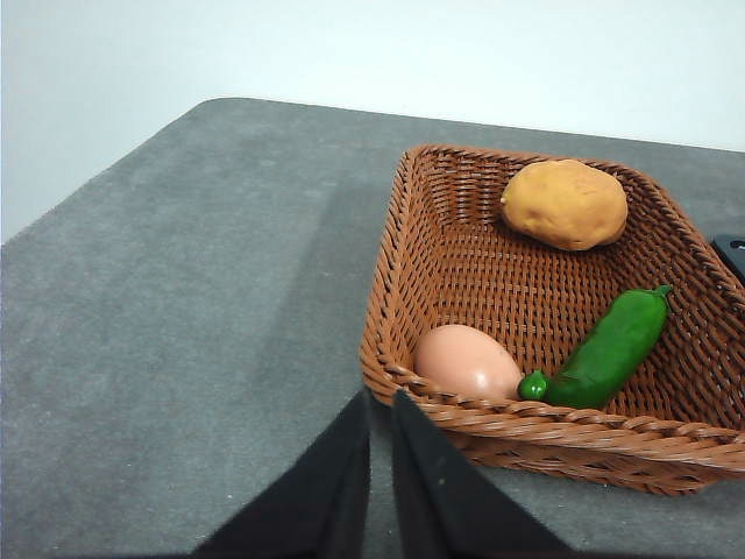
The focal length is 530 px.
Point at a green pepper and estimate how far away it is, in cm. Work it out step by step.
Position in the image: (605, 349)
Edges: (589, 334), (628, 378)
Size in pixels = sqrt((628 - 589)**2 + (378 - 334)**2) = 59 px
Physical size ~ 2.9 cm
Depth = focal length * physical size / size in pixels = 530 * 2.9 / 59 = 26.1 cm
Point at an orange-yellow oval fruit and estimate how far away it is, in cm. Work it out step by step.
Position in the image: (565, 204)
Edges: (510, 179), (625, 230)
Size in pixels = sqrt((625 - 510)**2 + (230 - 179)**2) = 126 px
Physical size ~ 9.2 cm
Depth = focal length * physical size / size in pixels = 530 * 9.2 / 126 = 38.7 cm
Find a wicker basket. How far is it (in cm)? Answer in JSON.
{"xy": [402, 250], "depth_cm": 29.8}
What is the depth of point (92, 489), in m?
0.223
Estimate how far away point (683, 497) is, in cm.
24.4
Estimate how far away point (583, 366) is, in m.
0.257
